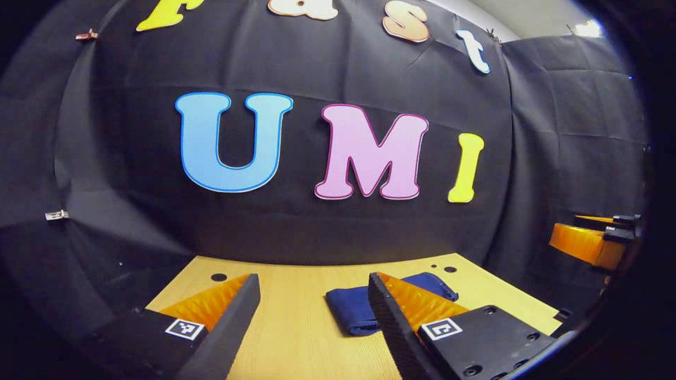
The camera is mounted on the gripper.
which farther the jeans @ (351,310) vs point (345,59): Point (345,59).
point (186,44) range from camera: 434 millimetres.
camera depth of point (447,53): 672 millimetres.
point (231,209) camera range: 646 millimetres.
which farther point (262,64) vs point (385,73): Point (385,73).
point (242,224) distance from lens: 670 millimetres.
